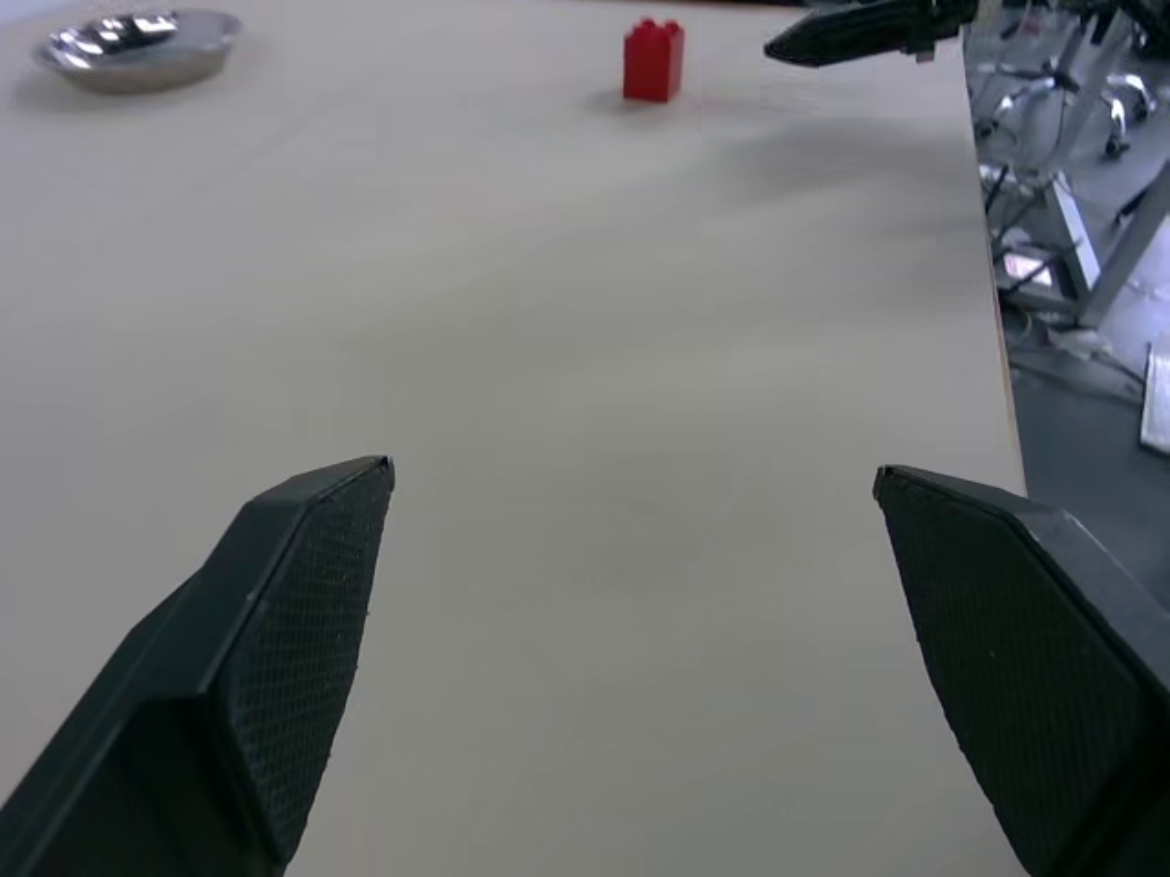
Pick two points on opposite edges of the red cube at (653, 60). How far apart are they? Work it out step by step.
Physical size ≈ 4.0 cm
Edge pixels: (625, 59), (683, 62)
Size in the image = sqrt((683 - 625)^2 + (62 - 59)^2) = 58 px
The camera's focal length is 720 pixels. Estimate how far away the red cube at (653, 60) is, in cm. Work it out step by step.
Distance = focal length * physical size / size in the image = 720 * 4.0 / 58 = 49.7 cm
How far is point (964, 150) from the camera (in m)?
0.409
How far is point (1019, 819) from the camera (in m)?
0.069
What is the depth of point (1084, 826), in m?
0.061
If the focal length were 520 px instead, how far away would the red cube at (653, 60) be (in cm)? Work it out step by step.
Distance = focal length * physical size / size in the image = 520 * 4.0 / 58 = 35.9 cm
